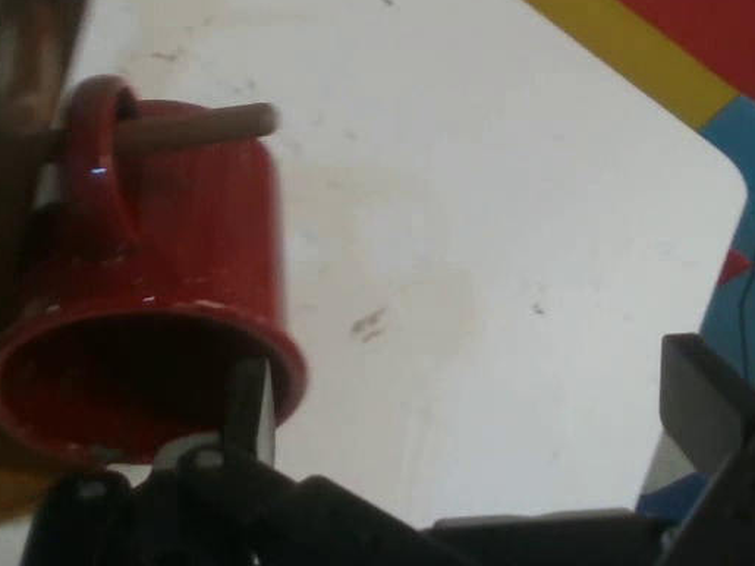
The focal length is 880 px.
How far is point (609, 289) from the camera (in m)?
0.52
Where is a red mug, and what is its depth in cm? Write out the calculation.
Position in the image: (157, 291)
Opposite edges: (49, 254), (287, 336)
Size in the image = √((287 − 49)² + (336 − 254)²) = 252 px
Physical size ≈ 7.5 cm
Depth = focal length × physical size ÷ size in the image = 880 × 7.5 ÷ 252 = 26.2 cm
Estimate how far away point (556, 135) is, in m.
0.57
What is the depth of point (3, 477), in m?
0.33
